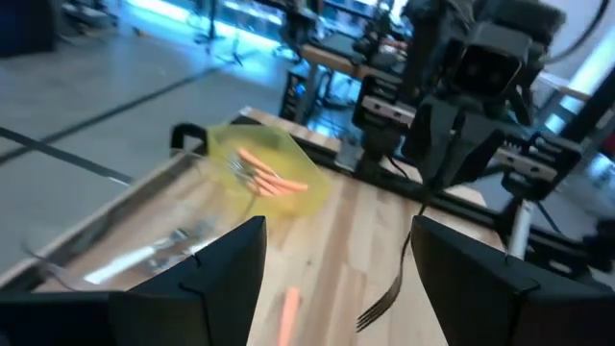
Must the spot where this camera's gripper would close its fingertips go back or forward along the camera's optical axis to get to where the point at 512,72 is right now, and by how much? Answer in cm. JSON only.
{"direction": "forward", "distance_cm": 13.1}

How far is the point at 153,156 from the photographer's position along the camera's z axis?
2.004 m

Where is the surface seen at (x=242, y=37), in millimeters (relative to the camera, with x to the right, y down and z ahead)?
(-1003, -2048, 4568)

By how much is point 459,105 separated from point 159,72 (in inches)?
135.24

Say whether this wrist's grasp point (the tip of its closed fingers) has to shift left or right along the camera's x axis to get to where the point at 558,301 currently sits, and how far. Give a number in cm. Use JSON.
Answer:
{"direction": "right", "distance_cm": 3.2}

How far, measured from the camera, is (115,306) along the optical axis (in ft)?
0.119

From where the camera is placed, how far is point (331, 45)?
85.24 inches

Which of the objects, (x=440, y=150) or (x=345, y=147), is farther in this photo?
(x=345, y=147)

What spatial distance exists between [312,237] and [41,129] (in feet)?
7.171

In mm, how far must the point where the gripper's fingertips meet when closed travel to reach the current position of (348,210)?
574

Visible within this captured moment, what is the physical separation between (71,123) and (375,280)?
7.665 feet

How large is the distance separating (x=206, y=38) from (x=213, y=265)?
4981mm

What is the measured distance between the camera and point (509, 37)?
0.795 feet

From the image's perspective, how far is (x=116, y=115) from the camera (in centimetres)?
227.4

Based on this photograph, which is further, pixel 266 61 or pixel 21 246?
pixel 266 61

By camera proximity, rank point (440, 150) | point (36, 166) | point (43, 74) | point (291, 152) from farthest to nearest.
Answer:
point (43, 74)
point (36, 166)
point (291, 152)
point (440, 150)

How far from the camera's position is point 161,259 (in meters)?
0.444

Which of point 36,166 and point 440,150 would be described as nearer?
point 440,150

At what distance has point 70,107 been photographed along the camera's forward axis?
2199mm

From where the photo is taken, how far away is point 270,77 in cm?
390.9

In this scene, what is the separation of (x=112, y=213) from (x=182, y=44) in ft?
13.654

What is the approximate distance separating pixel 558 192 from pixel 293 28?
12.343 feet

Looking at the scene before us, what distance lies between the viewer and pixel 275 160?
0.767 meters

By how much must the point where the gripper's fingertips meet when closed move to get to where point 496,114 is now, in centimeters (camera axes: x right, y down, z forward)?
(14.6, -7.1, 15.1)

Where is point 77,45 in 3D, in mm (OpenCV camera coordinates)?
(-2332, -1303, 3076)

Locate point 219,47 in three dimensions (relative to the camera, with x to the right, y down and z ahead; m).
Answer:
(-1.263, -1.781, 4.297)

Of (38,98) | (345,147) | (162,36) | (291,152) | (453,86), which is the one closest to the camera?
(453,86)
